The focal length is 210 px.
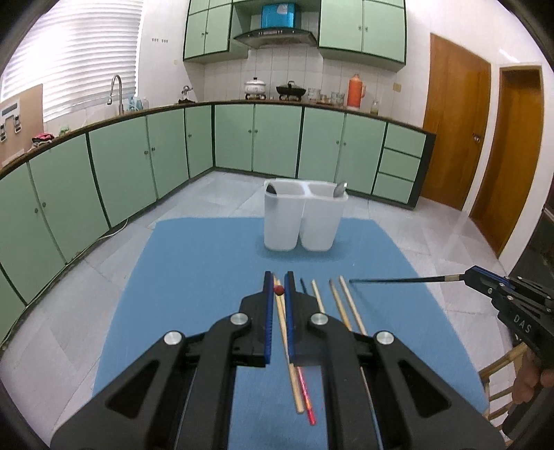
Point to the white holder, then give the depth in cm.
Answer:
[300,218], 37.9 cm

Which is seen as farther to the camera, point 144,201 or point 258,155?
point 258,155

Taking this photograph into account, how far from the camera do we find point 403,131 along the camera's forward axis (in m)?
1.411

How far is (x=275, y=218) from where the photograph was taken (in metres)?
0.374

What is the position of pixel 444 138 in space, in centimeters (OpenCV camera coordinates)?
(184.5, -98.0, 166.3)

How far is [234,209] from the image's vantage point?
1546 millimetres

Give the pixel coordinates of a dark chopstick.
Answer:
(395, 280)

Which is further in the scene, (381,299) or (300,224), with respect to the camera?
(300,224)

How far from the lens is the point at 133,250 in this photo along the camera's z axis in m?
1.070

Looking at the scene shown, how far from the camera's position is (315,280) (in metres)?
0.358

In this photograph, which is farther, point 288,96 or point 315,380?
point 288,96

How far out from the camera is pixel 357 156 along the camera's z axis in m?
1.683

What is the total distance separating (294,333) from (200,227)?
0.433m

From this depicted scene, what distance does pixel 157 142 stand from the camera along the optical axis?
52.54 inches

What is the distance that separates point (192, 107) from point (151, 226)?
112.2cm

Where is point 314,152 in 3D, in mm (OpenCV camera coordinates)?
(325, -660, 1798)

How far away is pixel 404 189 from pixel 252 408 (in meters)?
1.976

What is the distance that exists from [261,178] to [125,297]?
1919mm

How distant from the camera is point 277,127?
5.852ft
